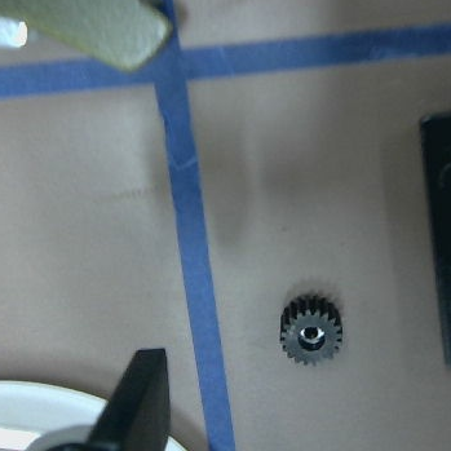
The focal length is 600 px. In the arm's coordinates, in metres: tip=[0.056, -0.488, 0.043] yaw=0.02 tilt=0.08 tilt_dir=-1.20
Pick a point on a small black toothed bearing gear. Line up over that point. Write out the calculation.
Small black toothed bearing gear: pixel (310, 321)
Where the gripper would land: (333, 282)
Offset right in the picture ~ -0.009 m
Offset up in the picture ~ -0.011 m
Picture right, in the arm's axes = (cos(yaw), sin(yaw)) = (cos(0.02), sin(0.02)) = (1.000, 0.020)
Picture up, in the arm's axes = (-sin(yaw), cos(yaw)) = (-0.020, 1.000)
Move = offset right * picture right + offset up * picture up = -0.009 * (1.000, 0.020) + (-0.011) * (-0.020, 1.000) = (-0.009, -0.011) m
New position = tip + move = (0.056, -0.488) + (-0.009, -0.011) = (0.047, -0.499) m
Distance to move = sqrt((-0.009)**2 + (-0.011)**2) = 0.014 m
Lined up already (within 0.02 m)? 0.014 < 0.02, so yes
